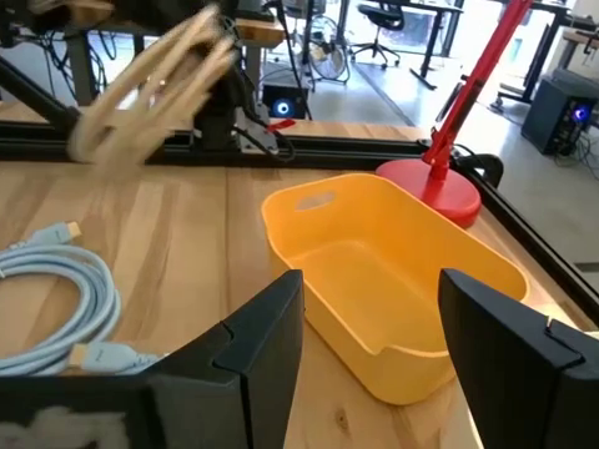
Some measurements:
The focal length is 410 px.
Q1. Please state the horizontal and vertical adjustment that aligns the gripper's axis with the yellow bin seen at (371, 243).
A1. right by 1.9 centimetres / down by 11.9 centimetres

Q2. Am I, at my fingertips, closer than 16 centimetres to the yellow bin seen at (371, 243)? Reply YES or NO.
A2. NO

